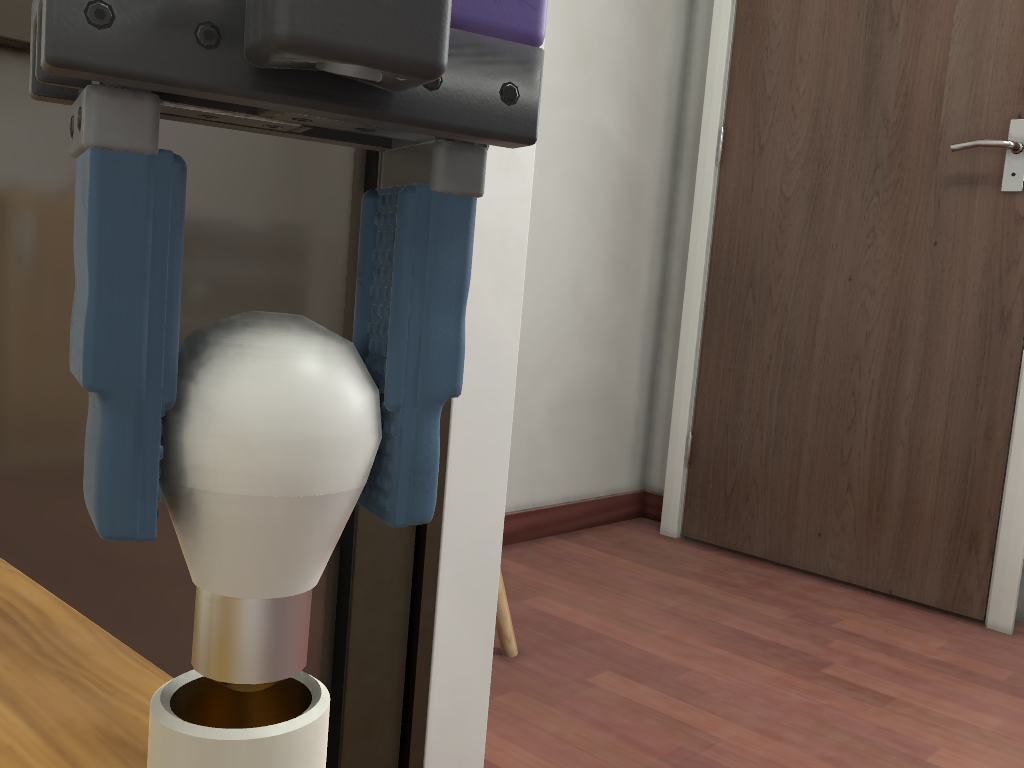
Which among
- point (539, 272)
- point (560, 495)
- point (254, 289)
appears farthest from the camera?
point (560, 495)

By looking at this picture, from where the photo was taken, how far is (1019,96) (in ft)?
6.654

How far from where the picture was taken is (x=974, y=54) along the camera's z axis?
6.848 feet

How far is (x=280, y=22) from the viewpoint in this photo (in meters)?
0.156

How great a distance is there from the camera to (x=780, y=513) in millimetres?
2423

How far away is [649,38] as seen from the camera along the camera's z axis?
257.3 cm

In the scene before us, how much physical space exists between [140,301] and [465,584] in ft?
2.707

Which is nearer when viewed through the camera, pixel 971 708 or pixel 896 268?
pixel 971 708

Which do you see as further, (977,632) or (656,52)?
(656,52)

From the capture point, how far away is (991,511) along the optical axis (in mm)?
2083

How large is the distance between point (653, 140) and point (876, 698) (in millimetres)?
1580

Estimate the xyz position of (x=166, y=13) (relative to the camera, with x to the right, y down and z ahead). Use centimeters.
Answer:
(-6.0, -6.4, 16.7)

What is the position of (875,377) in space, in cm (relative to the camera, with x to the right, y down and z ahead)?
(84.7, -1.5, 225.0)

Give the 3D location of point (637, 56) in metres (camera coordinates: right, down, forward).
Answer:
(0.331, -0.863, 2.547)

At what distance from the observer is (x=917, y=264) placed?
217.9 centimetres

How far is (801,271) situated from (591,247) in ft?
1.737

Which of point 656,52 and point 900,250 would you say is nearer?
point 900,250

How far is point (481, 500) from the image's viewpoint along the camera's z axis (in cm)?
97.6

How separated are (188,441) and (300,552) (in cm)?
3.3

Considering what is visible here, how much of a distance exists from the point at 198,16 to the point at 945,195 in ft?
7.344

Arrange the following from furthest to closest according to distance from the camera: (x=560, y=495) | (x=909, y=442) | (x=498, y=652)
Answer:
(x=560, y=495) → (x=909, y=442) → (x=498, y=652)

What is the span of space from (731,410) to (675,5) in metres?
1.116

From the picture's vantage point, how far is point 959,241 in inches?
83.32
